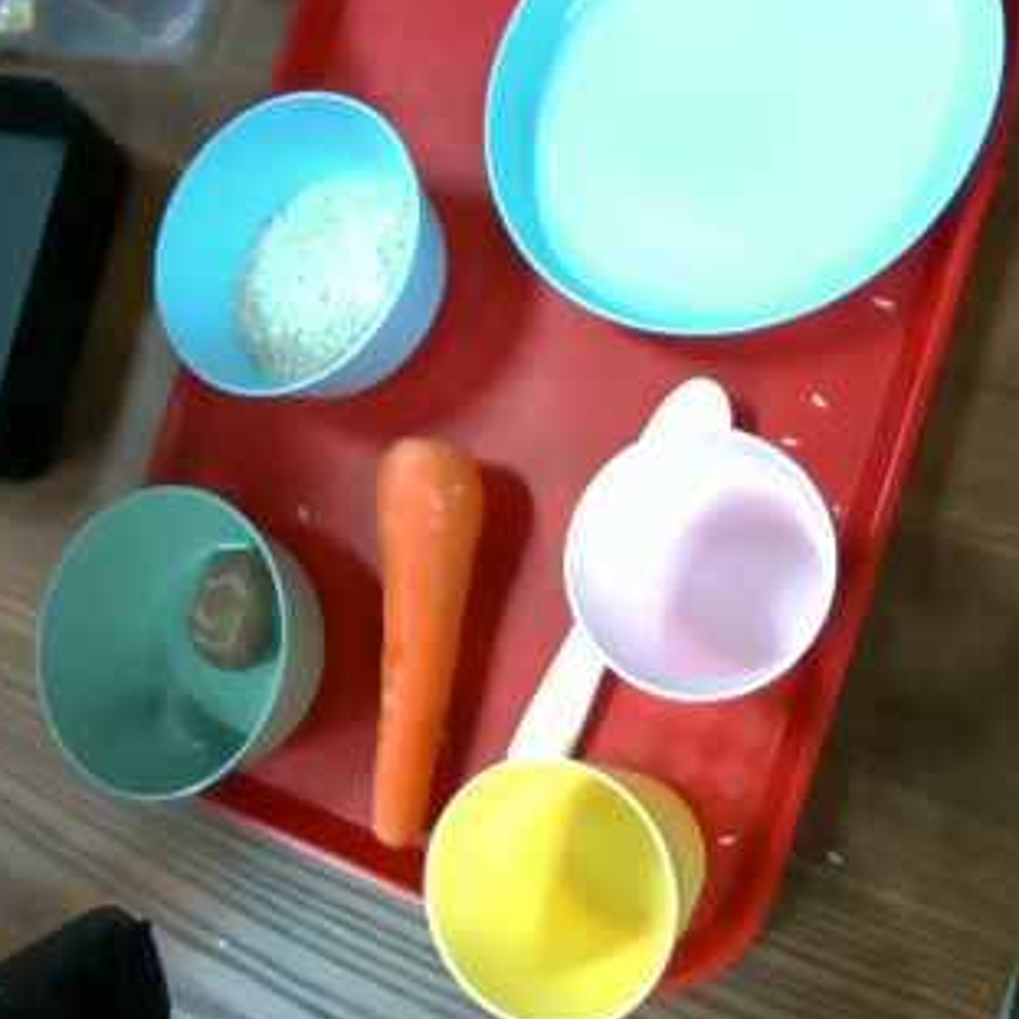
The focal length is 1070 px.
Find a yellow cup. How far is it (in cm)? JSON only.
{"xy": [568, 840], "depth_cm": 36.4}
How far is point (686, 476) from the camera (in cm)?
32.1
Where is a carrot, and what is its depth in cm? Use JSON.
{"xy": [430, 493], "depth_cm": 37.6}
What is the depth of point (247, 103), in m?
0.476
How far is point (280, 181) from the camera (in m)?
0.435
